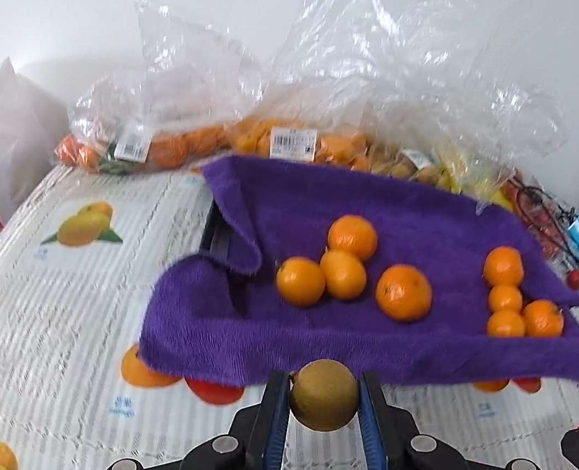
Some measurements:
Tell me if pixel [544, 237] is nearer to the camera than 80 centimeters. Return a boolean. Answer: true
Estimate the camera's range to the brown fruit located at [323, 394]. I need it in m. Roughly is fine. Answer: The depth is 0.10 meters.
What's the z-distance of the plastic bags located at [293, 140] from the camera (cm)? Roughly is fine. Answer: Around 39 centimeters.
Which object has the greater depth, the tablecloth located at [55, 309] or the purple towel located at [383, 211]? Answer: The purple towel sits farther back.
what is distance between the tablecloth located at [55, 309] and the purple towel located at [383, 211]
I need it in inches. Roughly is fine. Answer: About 13 inches, straight-line.
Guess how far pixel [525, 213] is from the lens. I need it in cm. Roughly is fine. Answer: It's roughly 37 centimeters from the lens.
